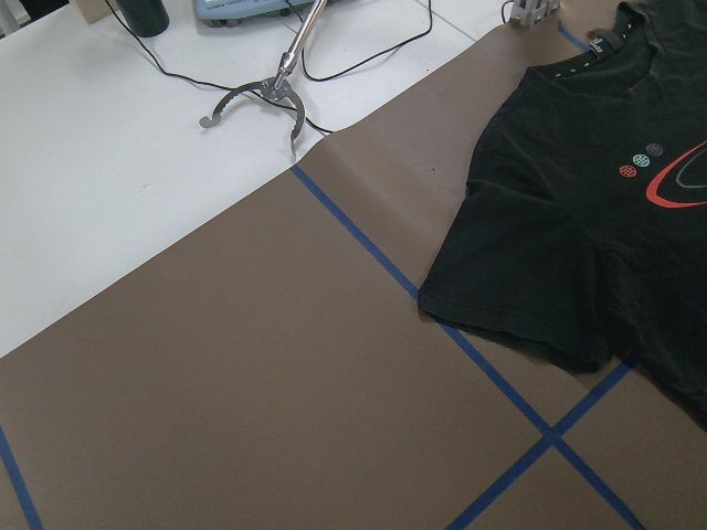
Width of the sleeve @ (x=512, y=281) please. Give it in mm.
160 millimetres
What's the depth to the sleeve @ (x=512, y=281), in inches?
20.5 inches
